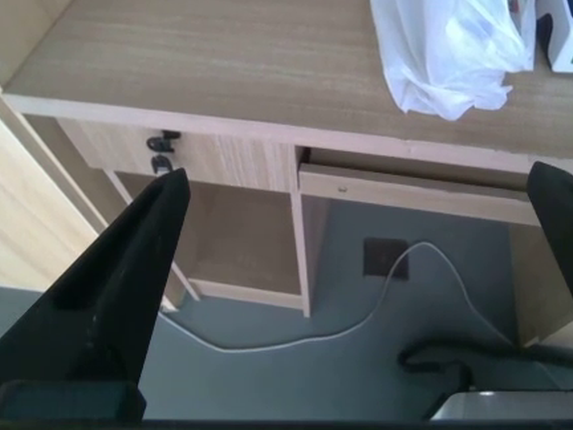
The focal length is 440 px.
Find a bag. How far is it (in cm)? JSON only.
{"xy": [455, 40], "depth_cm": 36.4}
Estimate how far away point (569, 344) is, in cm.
88.2
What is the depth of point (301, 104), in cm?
44.1
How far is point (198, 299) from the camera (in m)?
1.04
